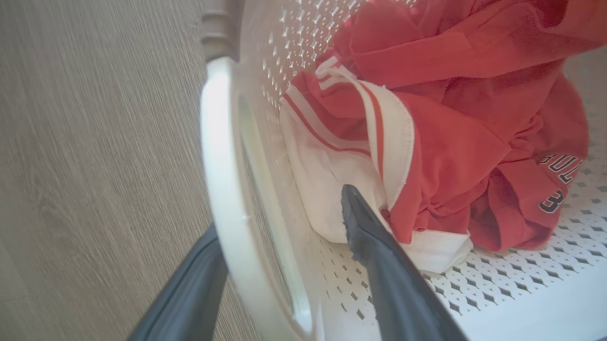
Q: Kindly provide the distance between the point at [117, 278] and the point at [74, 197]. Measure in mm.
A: 98 mm.
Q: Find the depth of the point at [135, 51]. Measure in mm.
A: 221 mm.
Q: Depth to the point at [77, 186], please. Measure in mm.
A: 232 mm.
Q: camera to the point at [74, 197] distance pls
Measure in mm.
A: 233 mm.
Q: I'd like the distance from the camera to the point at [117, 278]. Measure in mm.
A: 245 mm.
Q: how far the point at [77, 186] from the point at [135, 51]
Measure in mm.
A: 152 mm.
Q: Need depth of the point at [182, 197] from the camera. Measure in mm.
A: 238 mm.
